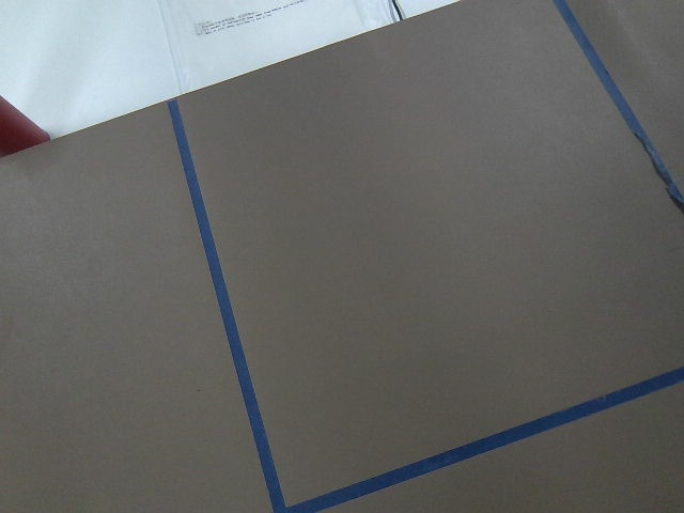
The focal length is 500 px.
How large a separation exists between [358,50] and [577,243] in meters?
0.281

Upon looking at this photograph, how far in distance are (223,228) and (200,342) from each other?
106 mm

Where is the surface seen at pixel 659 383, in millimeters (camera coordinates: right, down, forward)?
(249, 97, 389)

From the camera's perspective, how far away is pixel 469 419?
39.4 centimetres

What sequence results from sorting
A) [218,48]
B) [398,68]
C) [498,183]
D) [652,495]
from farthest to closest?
1. [218,48]
2. [398,68]
3. [498,183]
4. [652,495]

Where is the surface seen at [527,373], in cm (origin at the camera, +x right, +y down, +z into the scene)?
(14.9, 9.2, 40.0)

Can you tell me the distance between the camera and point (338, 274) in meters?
0.438

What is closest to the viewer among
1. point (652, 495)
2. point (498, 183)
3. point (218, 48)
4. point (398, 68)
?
point (652, 495)

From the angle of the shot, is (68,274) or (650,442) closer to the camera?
(650,442)

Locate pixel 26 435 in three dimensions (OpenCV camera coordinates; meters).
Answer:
(-0.269, 0.150, 0.421)

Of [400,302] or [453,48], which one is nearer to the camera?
[400,302]

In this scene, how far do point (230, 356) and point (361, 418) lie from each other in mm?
123

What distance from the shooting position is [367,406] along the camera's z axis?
40.4cm

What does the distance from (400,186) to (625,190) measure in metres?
0.197

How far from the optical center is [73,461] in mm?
411

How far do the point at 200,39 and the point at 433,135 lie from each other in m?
0.366

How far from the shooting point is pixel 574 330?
1.332 ft

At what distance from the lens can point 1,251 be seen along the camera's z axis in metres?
0.472

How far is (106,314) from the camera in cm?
44.5

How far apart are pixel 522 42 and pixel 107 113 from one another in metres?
0.491

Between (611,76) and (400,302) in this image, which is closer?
(400,302)

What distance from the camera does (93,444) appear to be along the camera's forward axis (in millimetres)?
414

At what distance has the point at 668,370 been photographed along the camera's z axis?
391 mm
